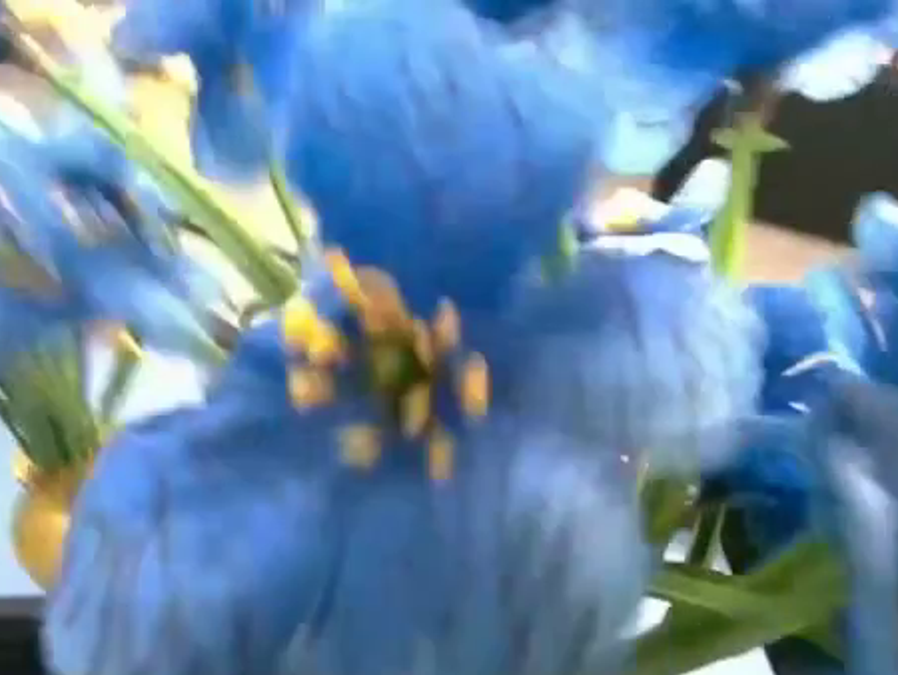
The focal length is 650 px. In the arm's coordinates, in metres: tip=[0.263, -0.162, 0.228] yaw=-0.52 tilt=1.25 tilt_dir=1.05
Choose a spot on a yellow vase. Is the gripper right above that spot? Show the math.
Yellow vase: at (50, 486)
Where the gripper would land: (569, 463)
Offset right in the image: about -0.186 m
Offset up in the image: about 0.088 m, ignoring height (the point only appears below the landing spot because of the viewpoint)
Image right, in the arm's axes = (cos(yaw), sin(yaw)) = (cos(-0.52), sin(-0.52)) = (0.868, -0.497)
Image up, in the arm's axes = (-sin(yaw), cos(yaw)) = (0.497, 0.868)
Move = offset right * image right + offset up * image up = -0.186 * (0.868, -0.497) + 0.088 * (0.497, 0.868) = (-0.118, 0.169) m
Goal = tip + move = (0.263, -0.162) + (-0.118, 0.169) = (0.145, 0.007) m
Length of the move = sqrt((-0.118)^2 + 0.169^2) = 0.206 m
Lined up (within 0.02 m)? 0.206 >= 0.02, so no
